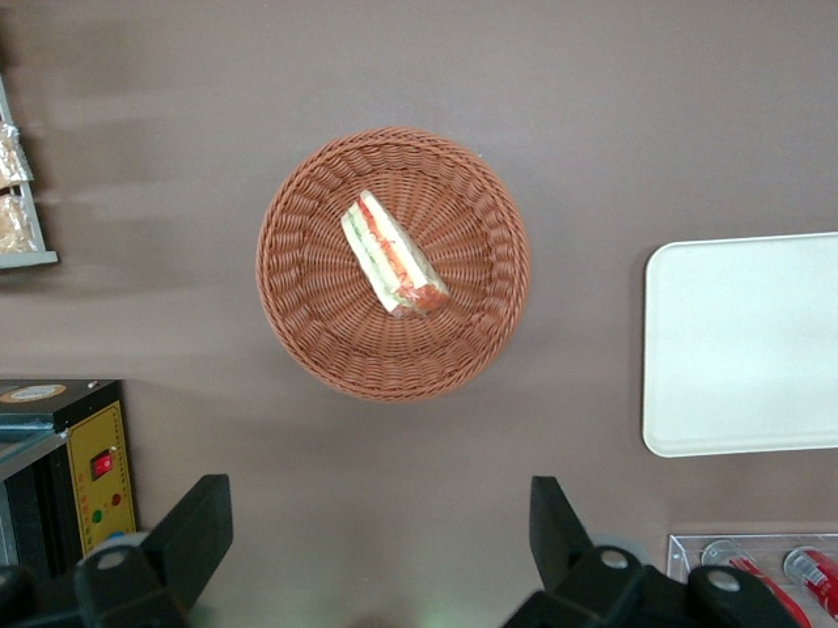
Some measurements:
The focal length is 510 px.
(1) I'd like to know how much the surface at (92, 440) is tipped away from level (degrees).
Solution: 89
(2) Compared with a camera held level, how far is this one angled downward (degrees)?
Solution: 80
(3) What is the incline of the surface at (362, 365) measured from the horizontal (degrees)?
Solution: 48
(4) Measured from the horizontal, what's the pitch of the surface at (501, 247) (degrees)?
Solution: 62
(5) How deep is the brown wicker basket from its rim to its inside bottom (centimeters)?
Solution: 4.6
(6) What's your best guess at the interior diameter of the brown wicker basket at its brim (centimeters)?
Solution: 27.4
